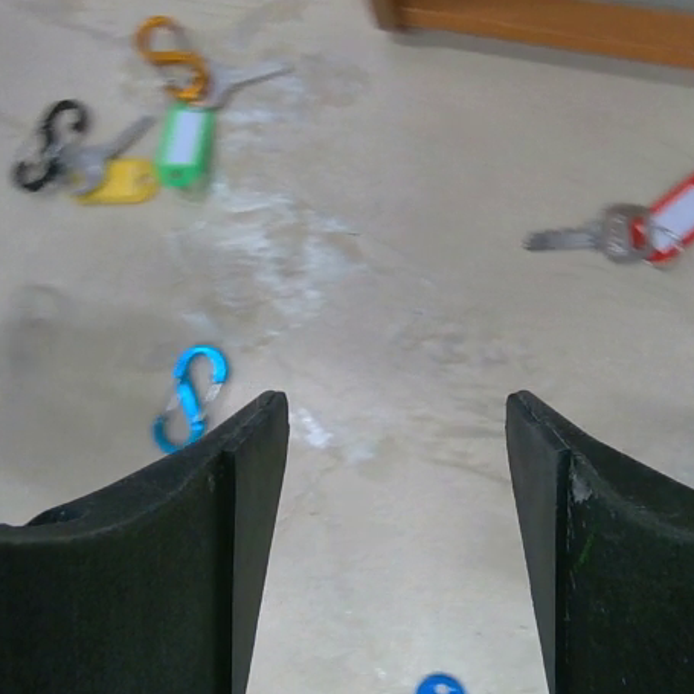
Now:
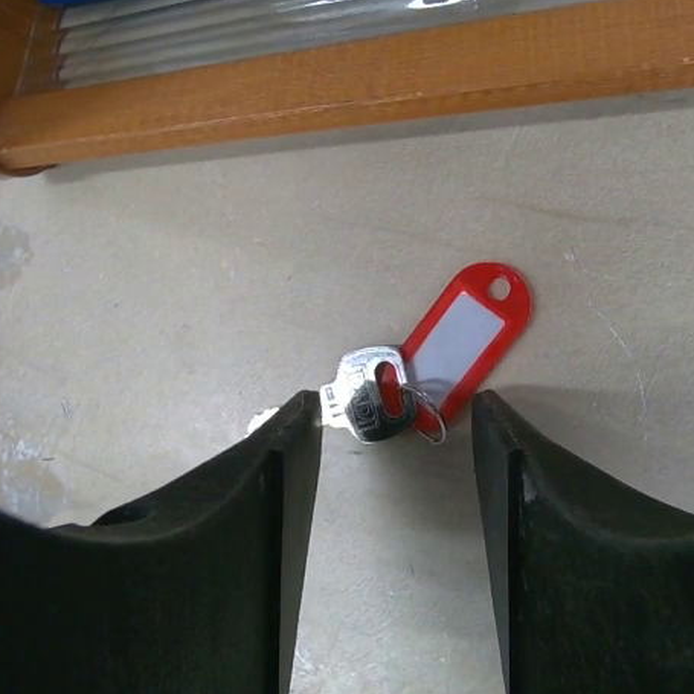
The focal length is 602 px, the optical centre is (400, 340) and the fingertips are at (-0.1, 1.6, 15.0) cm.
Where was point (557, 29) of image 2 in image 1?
out of view
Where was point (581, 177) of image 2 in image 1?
out of view
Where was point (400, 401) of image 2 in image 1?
[643, 240]
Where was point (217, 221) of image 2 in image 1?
[530, 103]
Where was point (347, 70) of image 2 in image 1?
[679, 30]
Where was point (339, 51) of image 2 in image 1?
[680, 17]
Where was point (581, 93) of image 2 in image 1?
out of view
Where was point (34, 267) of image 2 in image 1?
[369, 98]
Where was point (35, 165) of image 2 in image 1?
[423, 26]
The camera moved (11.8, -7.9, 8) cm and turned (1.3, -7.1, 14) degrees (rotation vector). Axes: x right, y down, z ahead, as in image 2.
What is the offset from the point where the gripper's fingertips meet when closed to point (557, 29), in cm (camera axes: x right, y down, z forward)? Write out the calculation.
Match in image 1: out of view, so can't triangulate
Depth by eye ≈ 13.0 cm
Right of the camera = (x − centre x) × depth / focal length = (557 − 400) × 13.0 / 602 = 3.4 cm
Down from the camera = (y − centre y) × depth / focal length = (29 − 340) × 13.0 / 602 = -6.7 cm
Offset = (right, down, depth) − fingertips = (3.4, -6.7, 13.0) − (-0.1, 1.6, 15.0) = (3.5, -8.3, -2.0) cm
Between the fingers? no
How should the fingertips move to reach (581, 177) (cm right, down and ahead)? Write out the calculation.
Match in image 1: out of view, so can't triangulate
Depth by eye ≈ 14.9 cm
Right of the camera = (x − centre x) × depth / focal length = (581 − 400) × 14.9 / 602 = 4.5 cm
Down from the camera = (y − centre y) × depth / focal length = (177 − 340) × 14.9 / 602 = -4.0 cm
Offset = (right, down, depth) − fingertips = (4.5, -4.0, 14.9) − (-0.1, 1.6, 15.0) = (4.6, -5.6, -0.1) cm
Between the fingers? no
